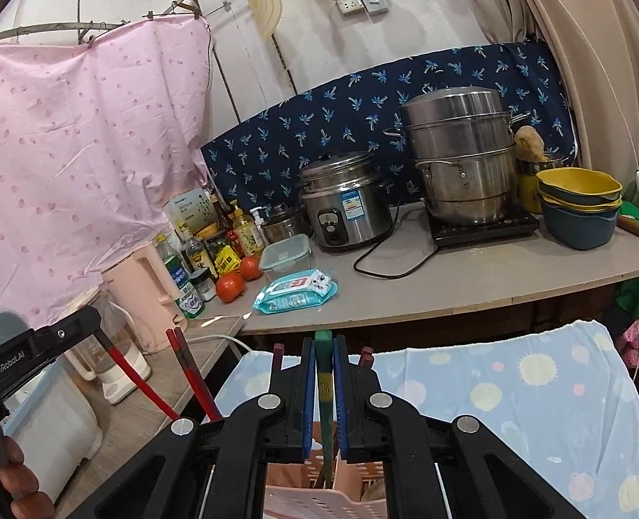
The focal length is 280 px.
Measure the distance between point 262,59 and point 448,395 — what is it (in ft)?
4.20

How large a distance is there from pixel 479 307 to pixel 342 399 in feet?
1.50

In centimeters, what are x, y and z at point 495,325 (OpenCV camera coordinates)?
(37.8, 13.6, 50.8)

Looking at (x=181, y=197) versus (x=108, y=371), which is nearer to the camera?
(x=108, y=371)

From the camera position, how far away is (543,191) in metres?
0.48

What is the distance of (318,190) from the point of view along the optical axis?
2.514 feet

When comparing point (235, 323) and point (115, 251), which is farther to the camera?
point (115, 251)

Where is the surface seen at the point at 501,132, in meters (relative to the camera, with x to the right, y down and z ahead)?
(0.404, -0.295, 0.488)

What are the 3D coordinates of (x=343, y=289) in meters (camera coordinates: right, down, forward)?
(0.054, 0.069, 0.635)

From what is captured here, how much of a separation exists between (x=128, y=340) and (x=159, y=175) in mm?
649

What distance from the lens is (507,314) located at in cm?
51.6

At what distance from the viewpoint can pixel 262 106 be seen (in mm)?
1054

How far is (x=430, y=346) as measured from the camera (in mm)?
516

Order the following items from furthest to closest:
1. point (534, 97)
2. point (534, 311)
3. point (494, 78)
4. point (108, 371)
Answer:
point (494, 78)
point (534, 97)
point (534, 311)
point (108, 371)

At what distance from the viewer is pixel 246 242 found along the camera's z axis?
1.00 meters

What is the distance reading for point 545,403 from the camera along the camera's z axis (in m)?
0.24

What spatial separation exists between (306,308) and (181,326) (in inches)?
13.02

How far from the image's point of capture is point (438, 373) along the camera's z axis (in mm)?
362

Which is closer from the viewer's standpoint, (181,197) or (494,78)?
(494,78)

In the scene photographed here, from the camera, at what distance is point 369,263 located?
71.0cm

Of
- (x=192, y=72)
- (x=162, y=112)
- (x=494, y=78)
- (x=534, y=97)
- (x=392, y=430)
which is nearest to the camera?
(x=392, y=430)

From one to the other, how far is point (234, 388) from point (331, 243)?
48.3cm

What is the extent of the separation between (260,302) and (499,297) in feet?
1.68
